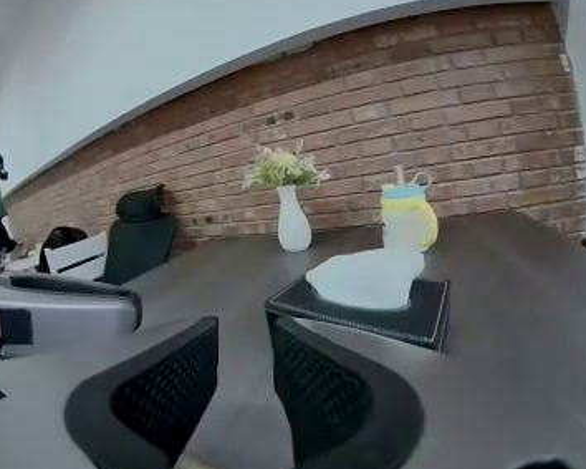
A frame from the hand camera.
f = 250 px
**camera to the box at (363,317) distance pls
(Unit: cm) Roughly is fine. Answer in a sentence.**
The depth of the box at (363,317) is 27 centimetres.

**Compared to the spot at (222,377), how much farther from the lens is the spot at (204,131)? (Unit: cm) Roughly is fine. Answer in a sentence.**
The spot at (204,131) sits deeper in the scene than the spot at (222,377), by 63 centimetres.

**Checking: how far is the spot at (206,70) from my camera right now? (Unit: cm) Roughly is fine. Answer in a sentence.**
The distance from the camera to the spot at (206,70) is 74 centimetres.

**For this image, determine the depth of the spot at (48,75). (Unit: cm) Roughly is fine. Answer in a sentence.**
The distance between the lens and the spot at (48,75) is 99 centimetres.

**what's the real distance the box at (363,317) to the spot at (222,377)
(Unit: cm) Roughly is fine. Answer in a sentence.**
The distance from the box at (363,317) to the spot at (222,377) is 21 centimetres.

